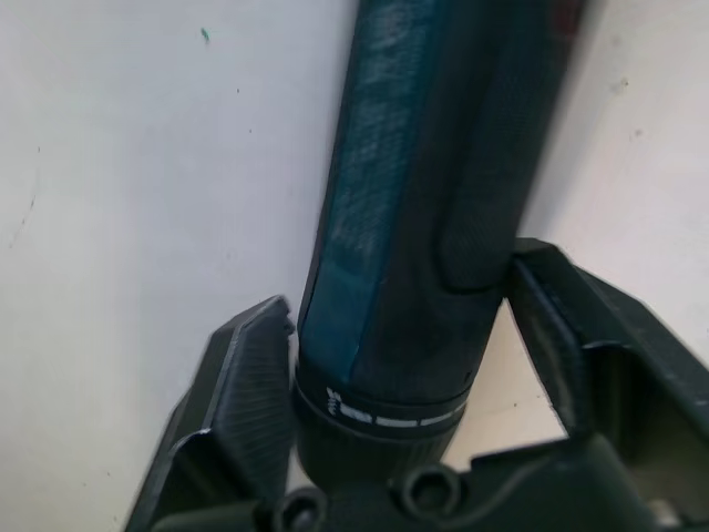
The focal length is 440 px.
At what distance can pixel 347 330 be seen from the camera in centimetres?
8.9

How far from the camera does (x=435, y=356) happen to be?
0.09 m

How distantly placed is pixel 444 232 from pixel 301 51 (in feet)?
0.16

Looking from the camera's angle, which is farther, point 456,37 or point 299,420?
point 299,420

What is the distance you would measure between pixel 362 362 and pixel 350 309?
0.46 inches

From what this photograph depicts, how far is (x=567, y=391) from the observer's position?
0.07 m

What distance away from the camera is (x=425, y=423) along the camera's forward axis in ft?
0.32

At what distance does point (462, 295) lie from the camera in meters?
0.09

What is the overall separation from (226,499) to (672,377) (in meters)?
0.07

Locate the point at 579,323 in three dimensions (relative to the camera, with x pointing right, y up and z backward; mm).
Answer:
(36, -10, -69)

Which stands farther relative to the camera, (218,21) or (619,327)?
(218,21)

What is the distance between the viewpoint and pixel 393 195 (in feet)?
0.26

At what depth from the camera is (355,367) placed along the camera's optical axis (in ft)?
0.30

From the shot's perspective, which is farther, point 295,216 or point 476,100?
point 295,216

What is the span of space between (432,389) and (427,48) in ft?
0.22

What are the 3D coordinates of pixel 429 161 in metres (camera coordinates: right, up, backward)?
(0.013, 0.018, -0.076)

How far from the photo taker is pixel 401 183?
78 millimetres

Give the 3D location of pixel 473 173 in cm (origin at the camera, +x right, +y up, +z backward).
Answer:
(2.2, 1.6, -7.8)

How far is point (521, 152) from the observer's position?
0.08 meters

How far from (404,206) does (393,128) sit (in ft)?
0.05

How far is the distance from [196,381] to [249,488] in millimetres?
19
